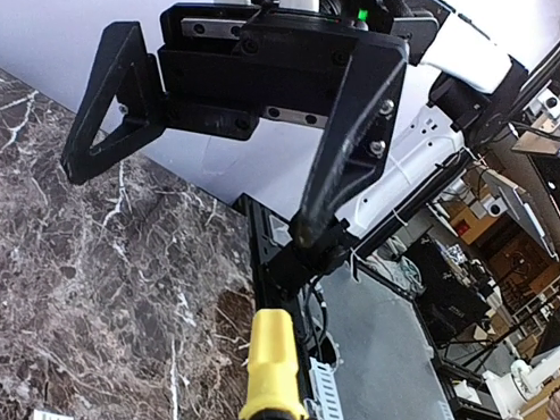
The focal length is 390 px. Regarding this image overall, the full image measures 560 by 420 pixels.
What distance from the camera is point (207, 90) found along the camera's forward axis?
192 mm

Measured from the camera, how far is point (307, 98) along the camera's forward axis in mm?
183

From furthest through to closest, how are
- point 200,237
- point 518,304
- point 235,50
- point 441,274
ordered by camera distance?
point 518,304 > point 441,274 > point 200,237 > point 235,50

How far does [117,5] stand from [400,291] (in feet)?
2.953

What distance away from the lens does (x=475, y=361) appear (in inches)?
109.49

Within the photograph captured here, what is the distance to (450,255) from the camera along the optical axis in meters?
3.823

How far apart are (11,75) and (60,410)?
50.5cm

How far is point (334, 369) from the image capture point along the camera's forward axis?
1.694 feet

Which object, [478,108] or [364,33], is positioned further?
[478,108]

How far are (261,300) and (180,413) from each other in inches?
9.19

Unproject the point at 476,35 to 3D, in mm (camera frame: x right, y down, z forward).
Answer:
(188, -167, 315)

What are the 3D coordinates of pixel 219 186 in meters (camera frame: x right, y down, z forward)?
(-0.114, -0.044, 0.734)

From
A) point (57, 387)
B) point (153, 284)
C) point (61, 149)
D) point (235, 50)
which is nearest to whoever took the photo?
point (235, 50)

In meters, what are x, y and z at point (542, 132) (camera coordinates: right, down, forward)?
(0.512, -0.156, 0.634)

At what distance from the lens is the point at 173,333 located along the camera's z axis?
37.3cm

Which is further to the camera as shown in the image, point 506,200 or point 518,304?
point 518,304

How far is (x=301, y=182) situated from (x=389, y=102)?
61.9 centimetres

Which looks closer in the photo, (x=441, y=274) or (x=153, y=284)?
(x=153, y=284)

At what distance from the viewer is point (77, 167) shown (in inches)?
5.61

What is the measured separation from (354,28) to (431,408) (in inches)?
27.95

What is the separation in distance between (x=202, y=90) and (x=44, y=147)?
1.143ft

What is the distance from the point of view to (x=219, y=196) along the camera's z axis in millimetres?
743

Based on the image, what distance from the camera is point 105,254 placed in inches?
15.11
